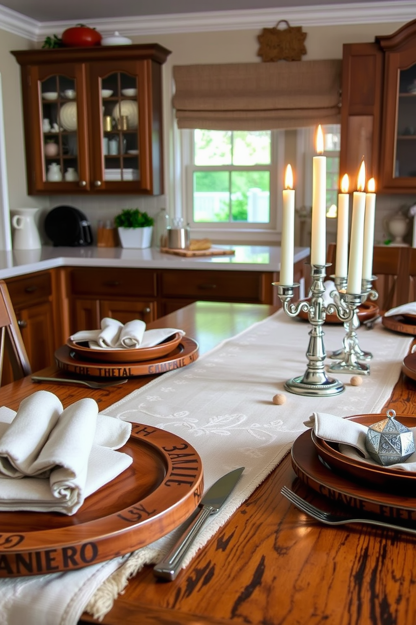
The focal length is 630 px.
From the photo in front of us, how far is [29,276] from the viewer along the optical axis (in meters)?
3.32

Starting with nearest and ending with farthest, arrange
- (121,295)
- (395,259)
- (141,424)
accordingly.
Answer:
(141,424), (395,259), (121,295)

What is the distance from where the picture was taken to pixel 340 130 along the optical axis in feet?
12.5

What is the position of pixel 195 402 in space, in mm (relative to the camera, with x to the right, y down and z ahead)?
(-25, 176, 1236)

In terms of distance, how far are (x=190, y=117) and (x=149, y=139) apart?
0.34 metres

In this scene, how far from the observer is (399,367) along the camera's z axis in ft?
4.89

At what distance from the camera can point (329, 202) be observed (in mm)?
4141

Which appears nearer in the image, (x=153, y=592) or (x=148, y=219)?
(x=153, y=592)

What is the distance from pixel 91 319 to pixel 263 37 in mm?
2014

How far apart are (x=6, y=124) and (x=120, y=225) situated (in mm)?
961

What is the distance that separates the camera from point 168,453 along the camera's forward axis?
87cm

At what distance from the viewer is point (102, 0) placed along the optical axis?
3.66 m

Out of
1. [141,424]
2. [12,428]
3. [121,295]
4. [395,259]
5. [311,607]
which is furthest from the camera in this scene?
[121,295]

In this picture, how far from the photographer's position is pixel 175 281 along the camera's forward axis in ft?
11.5

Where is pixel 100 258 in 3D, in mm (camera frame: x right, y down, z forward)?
(-611, -306, 3594)

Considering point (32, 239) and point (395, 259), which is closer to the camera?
point (395, 259)

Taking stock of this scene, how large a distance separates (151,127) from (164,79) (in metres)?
0.39

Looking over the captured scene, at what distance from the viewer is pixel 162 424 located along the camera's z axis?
1.11m

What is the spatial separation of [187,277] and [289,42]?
1.62 metres

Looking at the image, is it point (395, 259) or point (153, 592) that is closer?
point (153, 592)

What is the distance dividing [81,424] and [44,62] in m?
3.73

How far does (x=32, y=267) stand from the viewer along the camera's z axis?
3.33 m

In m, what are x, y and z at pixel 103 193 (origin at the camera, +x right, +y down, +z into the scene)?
(-0.67, -0.76, 4.06)
